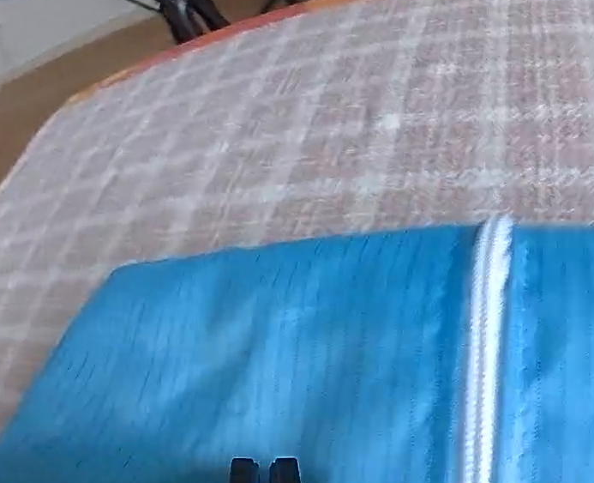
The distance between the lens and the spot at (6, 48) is 173.5cm.
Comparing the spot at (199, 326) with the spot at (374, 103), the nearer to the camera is the spot at (199, 326).
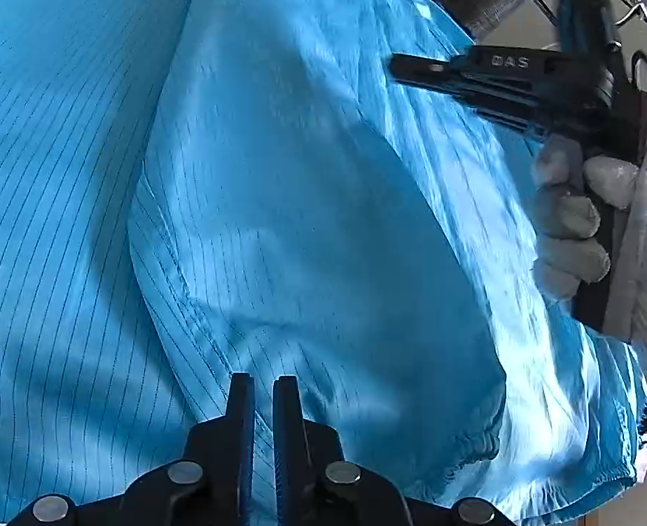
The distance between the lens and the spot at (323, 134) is 23.1cm.
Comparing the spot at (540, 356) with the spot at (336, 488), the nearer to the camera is the spot at (336, 488).
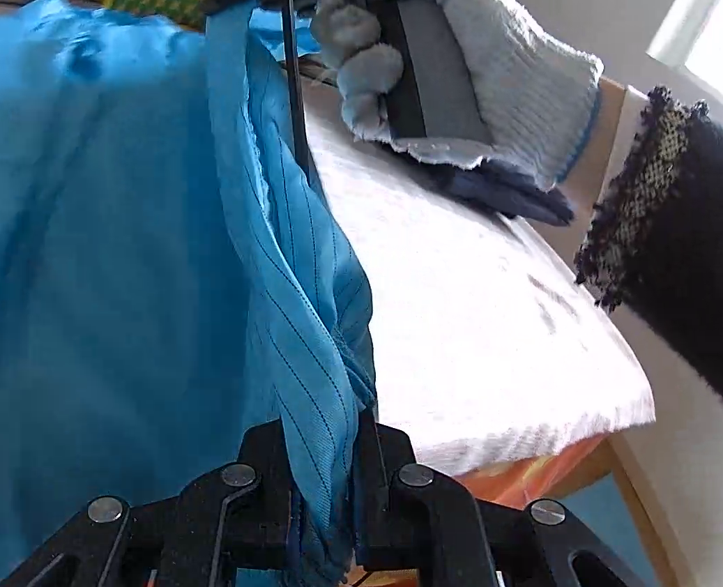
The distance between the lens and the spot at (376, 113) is 15.9cm.
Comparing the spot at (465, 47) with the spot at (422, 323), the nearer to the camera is the spot at (465, 47).
